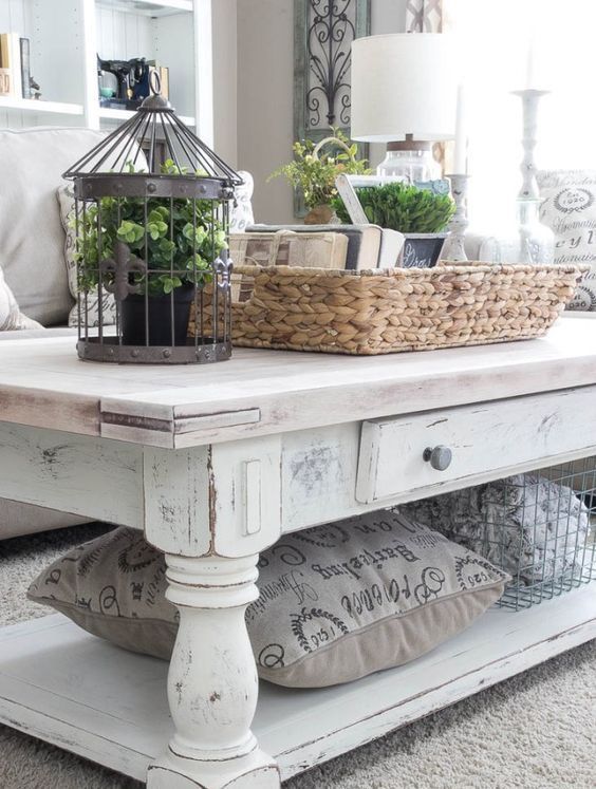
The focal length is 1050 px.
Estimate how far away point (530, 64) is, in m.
1.734
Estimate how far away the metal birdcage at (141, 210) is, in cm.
111.2
